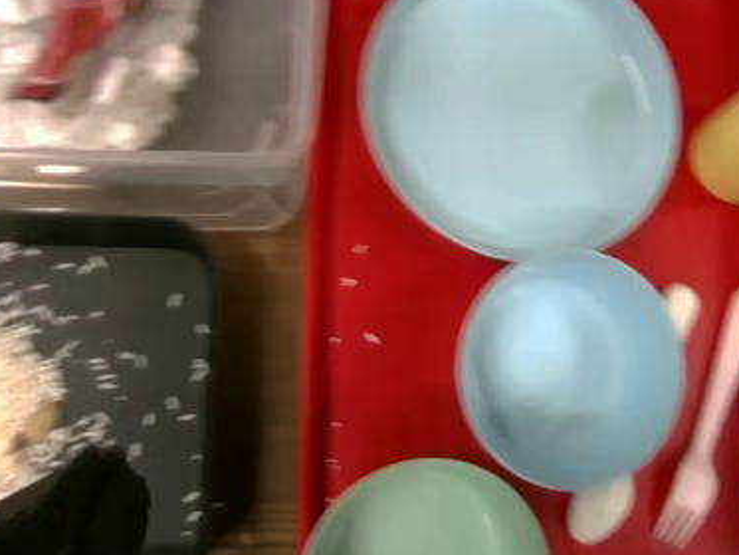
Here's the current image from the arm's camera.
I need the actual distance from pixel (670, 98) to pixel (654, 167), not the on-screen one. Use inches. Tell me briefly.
Just about 1.7 in.

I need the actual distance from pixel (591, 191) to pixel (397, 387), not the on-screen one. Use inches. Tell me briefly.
Just about 6.3 in.

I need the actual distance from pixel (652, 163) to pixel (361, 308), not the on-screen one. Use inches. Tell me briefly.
Just about 7.4 in.

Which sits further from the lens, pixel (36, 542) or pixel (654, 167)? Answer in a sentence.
The farther one is pixel (654, 167).

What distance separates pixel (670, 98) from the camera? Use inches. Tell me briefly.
14.1 in.

